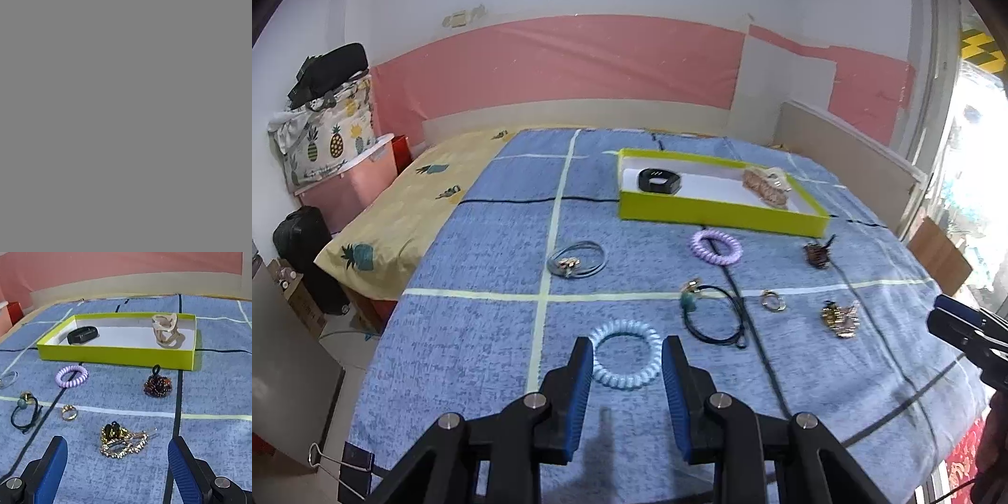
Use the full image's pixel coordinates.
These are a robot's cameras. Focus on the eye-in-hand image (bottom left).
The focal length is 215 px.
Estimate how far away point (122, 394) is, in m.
0.28
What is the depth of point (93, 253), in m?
1.35
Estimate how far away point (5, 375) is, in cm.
37.4
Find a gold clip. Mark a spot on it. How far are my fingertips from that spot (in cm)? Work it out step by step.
Where the fingertips would meet: at (117, 446), depth ≈ 12.9 cm
Gold clip: at (122, 441), depth ≈ 22.0 cm
Ahead = object depth − fingertip depth = 22.0 − 12.9 = 9.1 cm
Right of the fingertips ≈ 0.6 cm
Down from the fingertips ≈ 2.0 cm
Straight-line distance = √(ahead² + right² + down²) = √(9.1² + 0.6² + 2.0²) = 9.3 cm
